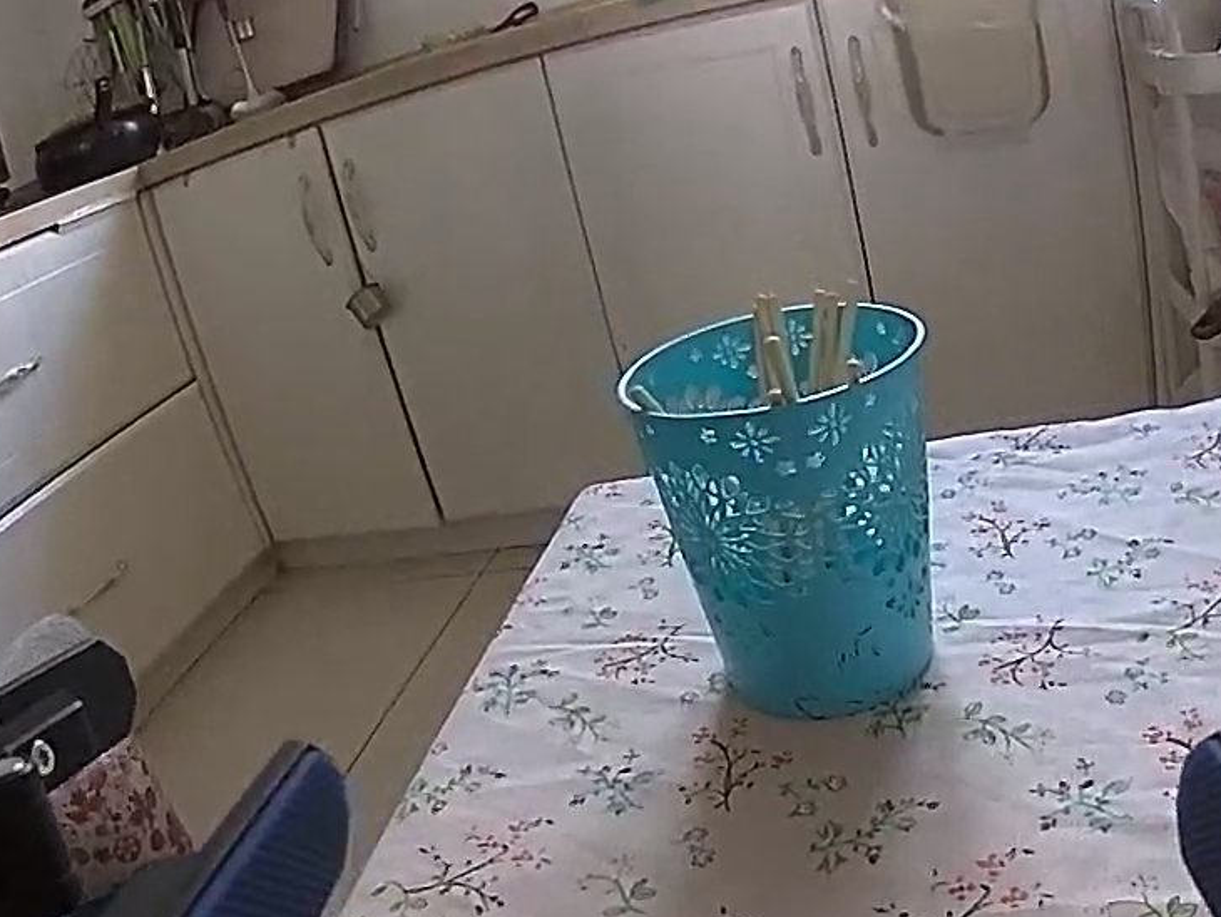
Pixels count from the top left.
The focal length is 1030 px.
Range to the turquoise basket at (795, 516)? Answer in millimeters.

403 mm

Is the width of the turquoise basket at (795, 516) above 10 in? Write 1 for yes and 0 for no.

0

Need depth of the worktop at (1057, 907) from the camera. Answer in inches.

12.8 in

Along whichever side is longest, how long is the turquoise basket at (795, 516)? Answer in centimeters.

19.4 cm

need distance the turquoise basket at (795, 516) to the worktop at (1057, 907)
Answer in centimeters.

17.9 cm

